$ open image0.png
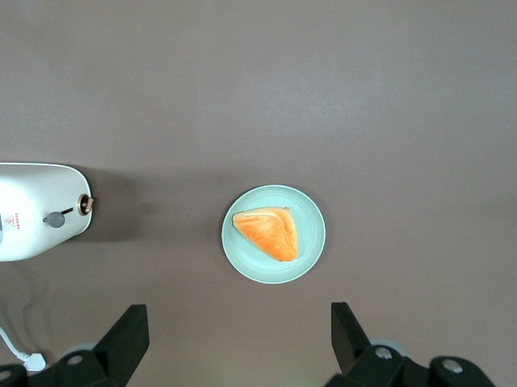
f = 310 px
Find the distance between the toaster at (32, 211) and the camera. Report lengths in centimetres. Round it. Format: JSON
{"answer_cm": 44}
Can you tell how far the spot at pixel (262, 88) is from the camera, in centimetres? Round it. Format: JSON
{"answer_cm": 57}
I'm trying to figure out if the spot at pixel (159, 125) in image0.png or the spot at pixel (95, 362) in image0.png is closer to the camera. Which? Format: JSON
{"answer": "spot at pixel (95, 362) in image0.png"}
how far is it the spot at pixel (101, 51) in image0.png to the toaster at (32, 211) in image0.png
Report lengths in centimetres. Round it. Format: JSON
{"answer_cm": 30}
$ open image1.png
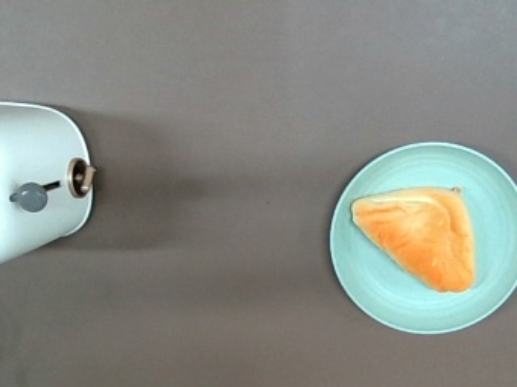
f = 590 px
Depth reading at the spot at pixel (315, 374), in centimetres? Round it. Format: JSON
{"answer_cm": 64}
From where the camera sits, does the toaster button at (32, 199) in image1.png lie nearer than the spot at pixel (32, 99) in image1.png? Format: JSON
{"answer": true}
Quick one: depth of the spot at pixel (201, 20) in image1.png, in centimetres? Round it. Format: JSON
{"answer_cm": 60}
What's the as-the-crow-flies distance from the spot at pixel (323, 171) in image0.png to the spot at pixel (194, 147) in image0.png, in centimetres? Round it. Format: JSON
{"answer_cm": 25}
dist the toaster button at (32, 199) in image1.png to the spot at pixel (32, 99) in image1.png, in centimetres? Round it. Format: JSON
{"answer_cm": 18}
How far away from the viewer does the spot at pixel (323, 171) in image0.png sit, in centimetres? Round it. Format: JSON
{"answer_cm": 60}
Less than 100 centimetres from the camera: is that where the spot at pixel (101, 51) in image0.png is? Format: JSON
{"answer": true}
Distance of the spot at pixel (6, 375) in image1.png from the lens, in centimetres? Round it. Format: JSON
{"answer_cm": 71}
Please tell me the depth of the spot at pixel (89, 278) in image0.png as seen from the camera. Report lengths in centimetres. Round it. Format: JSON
{"answer_cm": 62}
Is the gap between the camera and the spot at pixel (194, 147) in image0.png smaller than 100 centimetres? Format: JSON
{"answer": true}
